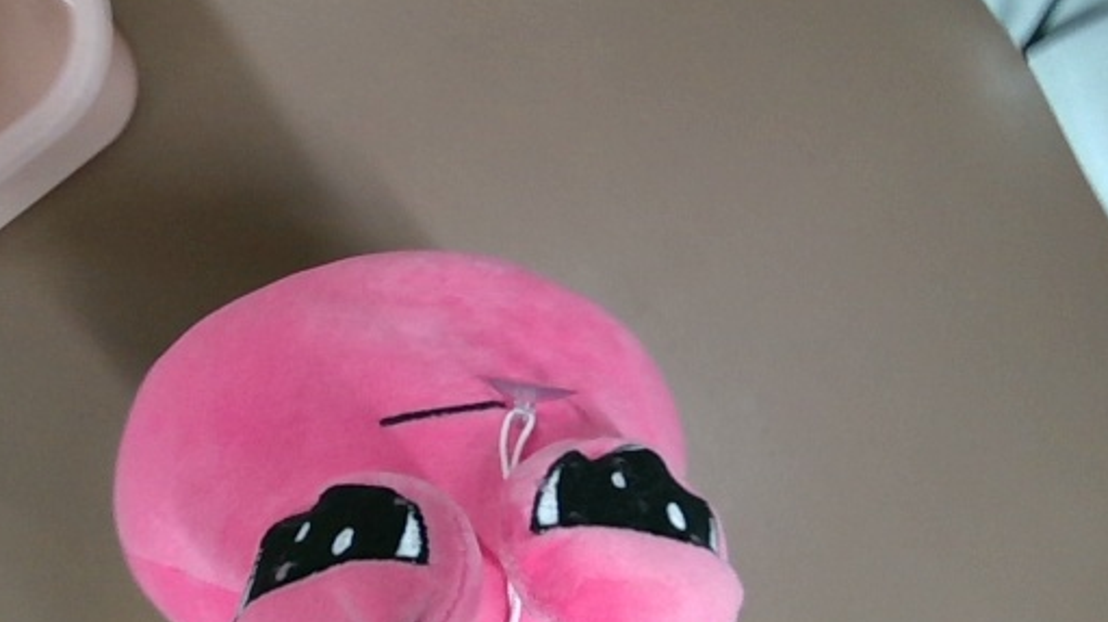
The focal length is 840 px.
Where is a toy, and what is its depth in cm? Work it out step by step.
Location: (395, 445)
Edge pixels: (137, 576), (678, 418)
Size in pixels = √((678 − 137)² + (576 − 418)²) = 564 px
True size ≈ 14.8 cm
Depth = focal length × true size / size in pixels = 840 × 14.8 / 564 = 22.0 cm
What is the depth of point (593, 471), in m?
0.183
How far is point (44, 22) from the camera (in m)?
0.495
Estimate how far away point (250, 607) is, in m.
0.161
